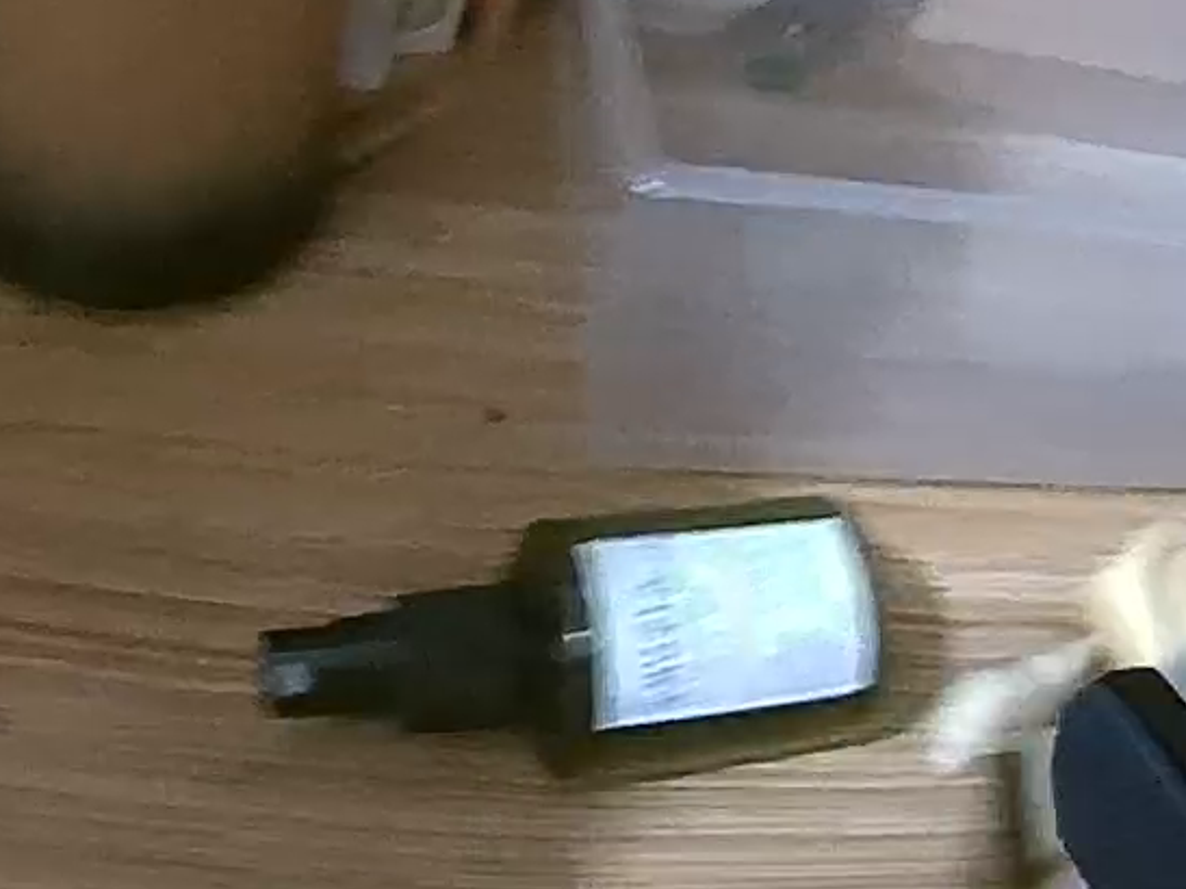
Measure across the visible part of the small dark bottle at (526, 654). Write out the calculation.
Actual size: about 9.4 cm
Endpoints: (256, 683), (882, 618)
Apparent size = sqrt((882 - 256)^2 + (683 - 618)^2) = 629 px
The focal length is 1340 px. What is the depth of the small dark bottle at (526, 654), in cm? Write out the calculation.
Distance = focal length * actual size / apparent size = 1340 * 9.4 / 629 = 20.0 cm
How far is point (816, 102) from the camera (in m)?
0.383
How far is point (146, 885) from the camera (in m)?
0.182
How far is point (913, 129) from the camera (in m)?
0.382
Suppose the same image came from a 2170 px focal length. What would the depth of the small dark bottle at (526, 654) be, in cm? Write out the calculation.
Distance = focal length * actual size / apparent size = 2170 * 9.4 / 629 = 32.4 cm
